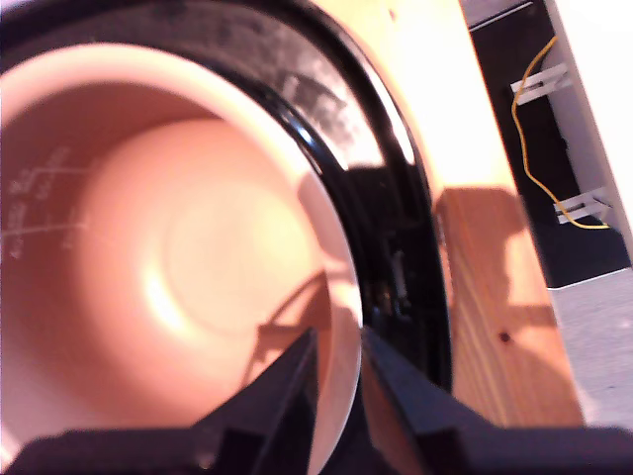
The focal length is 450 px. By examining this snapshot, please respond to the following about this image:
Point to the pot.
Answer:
(179, 257)

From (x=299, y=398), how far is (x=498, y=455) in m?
0.054

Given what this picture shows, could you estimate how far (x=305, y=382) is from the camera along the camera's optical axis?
4.12 inches

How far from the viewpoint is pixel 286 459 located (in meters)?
0.090

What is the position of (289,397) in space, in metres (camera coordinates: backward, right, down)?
(-0.092, -0.006, 0.033)

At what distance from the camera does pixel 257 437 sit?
0.244ft

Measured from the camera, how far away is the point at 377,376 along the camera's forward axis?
0.103 m

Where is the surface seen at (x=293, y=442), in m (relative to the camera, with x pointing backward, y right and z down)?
(-0.096, -0.006, 0.044)

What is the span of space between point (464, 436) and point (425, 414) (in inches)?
1.06

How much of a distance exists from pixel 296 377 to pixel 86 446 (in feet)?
0.160

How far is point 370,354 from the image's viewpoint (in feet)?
0.365

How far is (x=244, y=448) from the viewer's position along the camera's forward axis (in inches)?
2.67

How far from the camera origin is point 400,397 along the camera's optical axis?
0.292 feet

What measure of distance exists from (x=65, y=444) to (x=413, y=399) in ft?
0.195

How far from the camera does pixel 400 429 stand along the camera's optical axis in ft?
0.281
